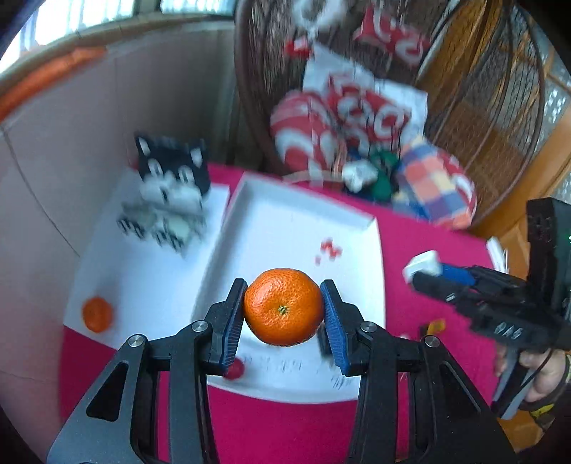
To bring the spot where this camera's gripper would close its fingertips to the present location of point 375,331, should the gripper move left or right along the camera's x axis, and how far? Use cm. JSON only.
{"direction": "right", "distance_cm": 3.6}

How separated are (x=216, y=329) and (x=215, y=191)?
1.058 ft

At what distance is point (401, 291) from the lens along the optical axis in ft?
1.201

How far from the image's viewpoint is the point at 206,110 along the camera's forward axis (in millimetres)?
691

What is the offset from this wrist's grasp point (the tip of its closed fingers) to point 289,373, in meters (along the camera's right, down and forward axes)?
(0.008, 0.146, 0.112)

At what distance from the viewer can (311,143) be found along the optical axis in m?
0.416

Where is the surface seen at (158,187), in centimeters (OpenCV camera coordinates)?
(-17.7, -6.6, 27.3)

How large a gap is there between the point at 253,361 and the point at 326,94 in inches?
30.73

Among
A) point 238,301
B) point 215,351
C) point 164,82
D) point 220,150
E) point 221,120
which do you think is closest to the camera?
point 215,351

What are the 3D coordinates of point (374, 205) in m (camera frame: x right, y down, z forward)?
(0.212, -0.064, 0.476)

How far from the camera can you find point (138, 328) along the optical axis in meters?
0.214

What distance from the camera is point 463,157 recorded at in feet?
2.045

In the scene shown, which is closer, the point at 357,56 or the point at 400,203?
the point at 400,203

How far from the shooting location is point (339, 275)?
34.6 cm

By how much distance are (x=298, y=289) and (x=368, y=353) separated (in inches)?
1.64

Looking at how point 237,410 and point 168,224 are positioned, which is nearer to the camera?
point 237,410

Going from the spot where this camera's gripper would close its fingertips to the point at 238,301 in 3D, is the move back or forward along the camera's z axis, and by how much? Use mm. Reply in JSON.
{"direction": "back", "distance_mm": 37}

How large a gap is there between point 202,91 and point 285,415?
0.844 metres

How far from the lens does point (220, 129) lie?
3.231 ft

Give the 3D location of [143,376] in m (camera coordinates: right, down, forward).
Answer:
(-0.046, 0.047, 0.050)

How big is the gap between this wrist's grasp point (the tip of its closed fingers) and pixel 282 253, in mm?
207

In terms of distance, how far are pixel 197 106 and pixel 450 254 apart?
0.881 meters

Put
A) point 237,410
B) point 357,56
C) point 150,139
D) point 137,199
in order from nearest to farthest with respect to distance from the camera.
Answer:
1. point 237,410
2. point 150,139
3. point 137,199
4. point 357,56

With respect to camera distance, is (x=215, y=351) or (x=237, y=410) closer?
(x=215, y=351)

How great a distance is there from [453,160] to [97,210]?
38.34 inches

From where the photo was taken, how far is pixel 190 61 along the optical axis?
1.313 ft

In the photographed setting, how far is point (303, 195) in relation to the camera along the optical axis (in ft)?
1.220
